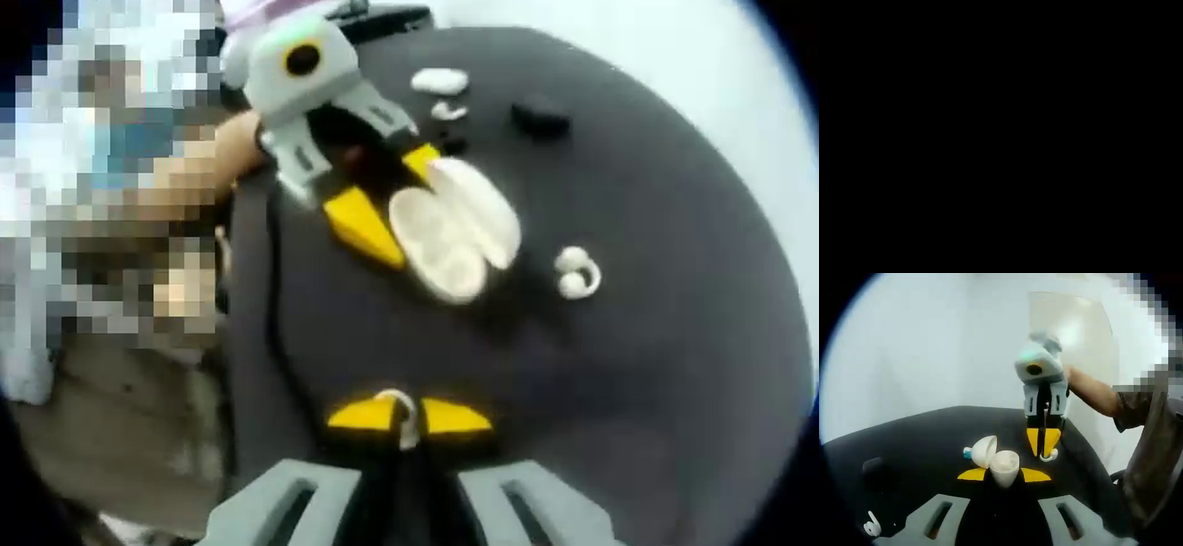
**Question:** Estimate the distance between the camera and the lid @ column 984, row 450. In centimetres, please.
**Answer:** ~9.6 centimeters

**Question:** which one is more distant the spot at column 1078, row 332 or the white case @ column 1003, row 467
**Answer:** the spot at column 1078, row 332

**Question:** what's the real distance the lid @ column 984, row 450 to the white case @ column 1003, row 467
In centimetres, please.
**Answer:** ~2.3 centimeters

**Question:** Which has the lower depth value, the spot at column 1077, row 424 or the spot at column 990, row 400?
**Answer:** the spot at column 1077, row 424

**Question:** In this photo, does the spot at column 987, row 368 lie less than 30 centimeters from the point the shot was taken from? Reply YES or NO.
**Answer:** NO

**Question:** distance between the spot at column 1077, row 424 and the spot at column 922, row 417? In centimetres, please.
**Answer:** ~82.3 centimeters

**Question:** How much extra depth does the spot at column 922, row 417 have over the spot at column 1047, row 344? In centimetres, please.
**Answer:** ~29.2 centimeters

